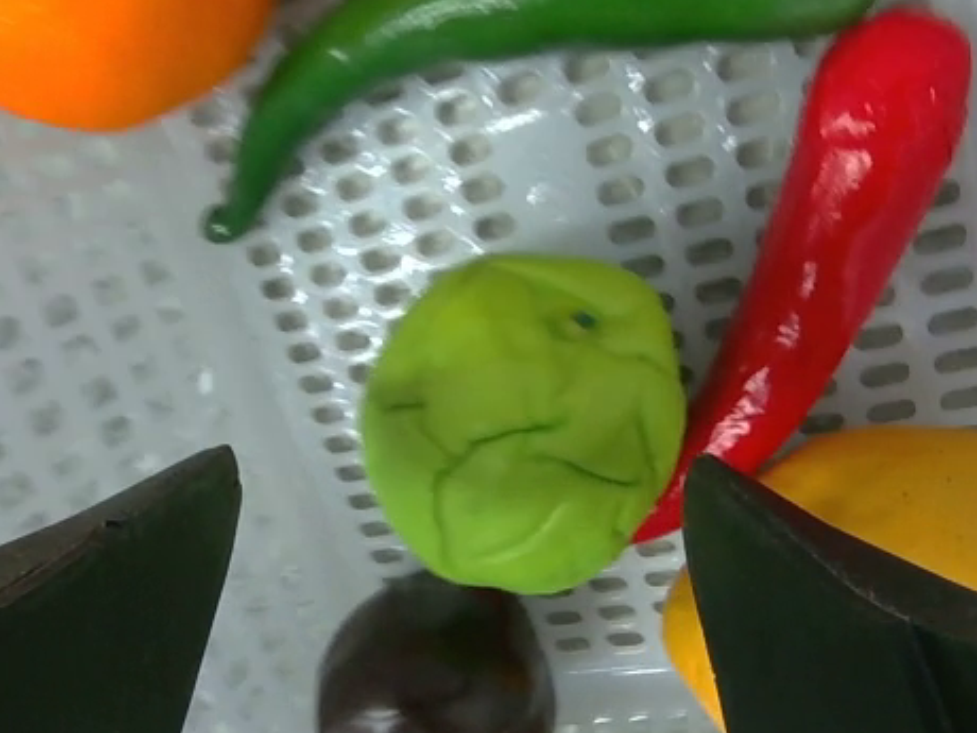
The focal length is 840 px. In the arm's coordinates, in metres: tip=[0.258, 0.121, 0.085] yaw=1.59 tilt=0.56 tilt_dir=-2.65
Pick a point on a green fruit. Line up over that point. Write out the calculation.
Green fruit: at (525, 396)
Going straight down, the gripper lands at: (462, 461)
Error right in the image ≈ 0.010 m
Error up in the image ≈ 0.012 m
Image right, in the arm's axes = (cos(yaw), sin(yaw)) = (cos(1.59), sin(1.59)) = (-0.019, 1.000)
Image up, in the arm's axes = (-sin(yaw), cos(yaw)) = (-1.000, -0.019)
Move = error right * image right + error up * image up = 0.010 * (-0.019, 1.000) + 0.012 * (-1.000, -0.019) = (-0.012, 0.010) m
Goal = tip + move = (0.258, 0.121) + (-0.012, 0.010) = (0.246, 0.131) m
Length of the move = sqrt((-0.012)^2 + 0.010^2) = 0.016 m
Lined up before moving (within 0.02 m)? 0.016 < 0.02, so yes
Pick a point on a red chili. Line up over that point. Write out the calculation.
Red chili: at (884, 109)
Going straight down, the gripper lands at: (462, 461)
Error right in the image ≈ 0.066 m
Error up in the image ≈ 0.061 m
Image right, in the arm's axes = (cos(yaw), sin(yaw)) = (cos(1.59), sin(1.59)) = (-0.019, 1.000)
Image up, in the arm's axes = (-sin(yaw), cos(yaw)) = (-1.000, -0.019)
Move = error right * image right + error up * image up = 0.066 * (-0.019, 1.000) + 0.061 * (-1.000, -0.019) = (-0.062, 0.065) m
Goal = tip + move = (0.258, 0.121) + (-0.062, 0.065) = (0.196, 0.186) m
Length of the move = sqrt((-0.062)^2 + 0.065^2) = 0.090 m
Lined up before moving (within 0.02 m)? 0.090 >= 0.02, so no
